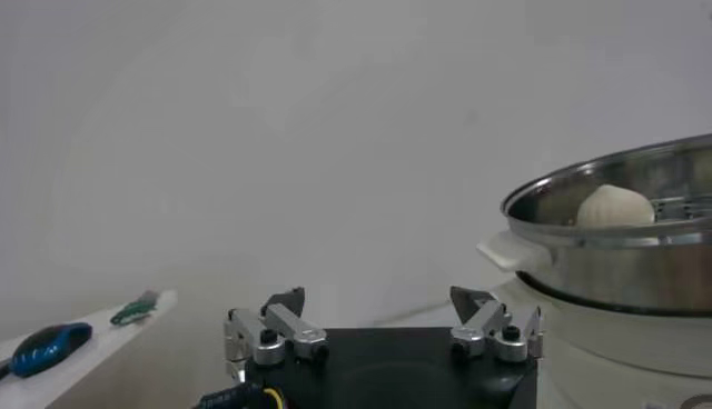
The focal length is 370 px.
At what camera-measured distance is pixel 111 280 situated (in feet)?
2.078

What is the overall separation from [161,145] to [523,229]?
56.0 cm

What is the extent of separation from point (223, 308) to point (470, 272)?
46.4cm

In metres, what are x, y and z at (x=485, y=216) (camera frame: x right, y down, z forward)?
(0.233, 0.015, 0.675)

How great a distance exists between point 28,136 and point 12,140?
2.5 centimetres

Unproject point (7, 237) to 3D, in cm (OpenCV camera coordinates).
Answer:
(-58.8, 4.9, 60.5)

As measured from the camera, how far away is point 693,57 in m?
0.623

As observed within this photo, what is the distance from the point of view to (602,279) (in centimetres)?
29.4

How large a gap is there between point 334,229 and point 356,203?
0.199 ft

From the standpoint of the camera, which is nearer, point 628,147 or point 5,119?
point 5,119

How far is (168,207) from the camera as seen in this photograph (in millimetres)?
620

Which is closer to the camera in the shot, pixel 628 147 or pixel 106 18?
pixel 106 18

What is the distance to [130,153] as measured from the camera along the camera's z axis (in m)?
0.599

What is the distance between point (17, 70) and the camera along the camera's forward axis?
0.564 metres

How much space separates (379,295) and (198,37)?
0.538m

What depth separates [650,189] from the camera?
0.467 m

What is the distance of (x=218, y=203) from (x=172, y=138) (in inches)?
5.09

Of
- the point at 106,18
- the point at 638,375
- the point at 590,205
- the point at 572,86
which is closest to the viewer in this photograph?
the point at 638,375

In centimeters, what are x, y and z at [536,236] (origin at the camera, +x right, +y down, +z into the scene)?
(16.3, 2.6, 33.5)

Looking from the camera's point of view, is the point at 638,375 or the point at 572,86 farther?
the point at 572,86

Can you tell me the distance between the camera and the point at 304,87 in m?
0.606

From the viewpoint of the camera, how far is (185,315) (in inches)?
25.94

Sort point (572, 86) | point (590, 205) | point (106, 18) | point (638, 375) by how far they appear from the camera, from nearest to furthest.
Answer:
point (638, 375) < point (590, 205) < point (106, 18) < point (572, 86)
